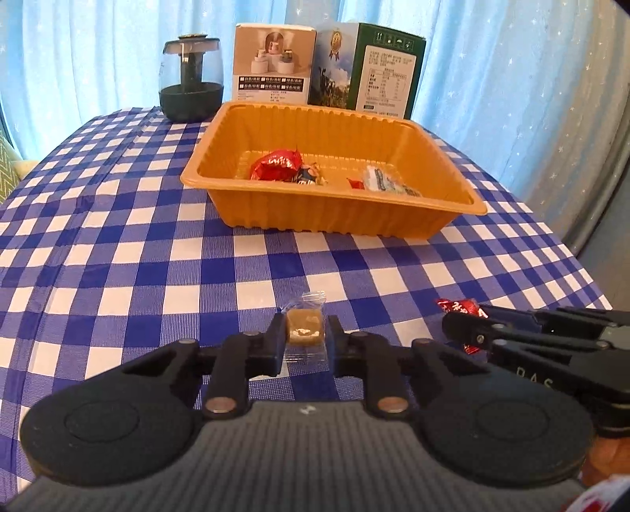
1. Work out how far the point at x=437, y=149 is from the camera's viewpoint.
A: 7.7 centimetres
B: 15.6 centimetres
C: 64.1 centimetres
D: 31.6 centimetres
D
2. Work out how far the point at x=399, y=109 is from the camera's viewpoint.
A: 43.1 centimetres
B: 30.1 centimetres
A
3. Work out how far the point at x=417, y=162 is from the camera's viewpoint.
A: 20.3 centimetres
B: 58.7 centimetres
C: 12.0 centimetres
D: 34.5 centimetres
D
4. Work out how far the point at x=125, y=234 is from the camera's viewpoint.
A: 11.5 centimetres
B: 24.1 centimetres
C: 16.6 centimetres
B
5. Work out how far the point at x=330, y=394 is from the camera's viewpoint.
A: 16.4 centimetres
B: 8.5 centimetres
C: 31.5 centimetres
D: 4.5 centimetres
A
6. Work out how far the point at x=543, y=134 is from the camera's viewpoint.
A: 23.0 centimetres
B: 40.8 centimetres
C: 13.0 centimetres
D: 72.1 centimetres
D
